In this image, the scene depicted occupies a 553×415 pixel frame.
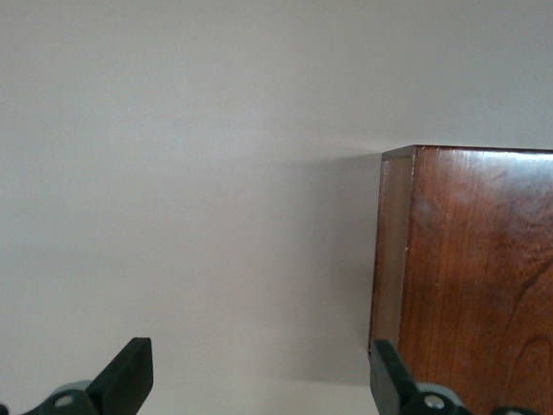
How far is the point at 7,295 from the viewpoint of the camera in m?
0.709

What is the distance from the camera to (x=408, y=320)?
0.414 metres

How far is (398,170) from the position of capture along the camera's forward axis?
475 millimetres

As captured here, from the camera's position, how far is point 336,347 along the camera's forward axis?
645mm

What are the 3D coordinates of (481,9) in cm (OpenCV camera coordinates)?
(31.4, -30.3, 56.7)

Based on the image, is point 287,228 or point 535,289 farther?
point 287,228

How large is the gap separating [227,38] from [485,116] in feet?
1.416

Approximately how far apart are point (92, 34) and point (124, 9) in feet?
0.228

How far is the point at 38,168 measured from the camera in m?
0.676

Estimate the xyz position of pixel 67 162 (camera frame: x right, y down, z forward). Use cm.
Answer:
(-37.1, -8.0, 66.9)

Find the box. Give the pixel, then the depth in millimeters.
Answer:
(494, 281), 399 millimeters

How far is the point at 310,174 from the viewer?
2.040 feet

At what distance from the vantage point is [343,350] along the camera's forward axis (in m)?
0.645

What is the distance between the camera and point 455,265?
402 mm

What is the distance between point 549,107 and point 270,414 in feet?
2.289

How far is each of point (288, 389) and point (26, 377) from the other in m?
0.511

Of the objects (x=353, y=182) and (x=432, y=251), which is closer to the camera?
(x=432, y=251)

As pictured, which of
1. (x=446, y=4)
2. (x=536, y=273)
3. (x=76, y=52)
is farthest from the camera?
(x=76, y=52)
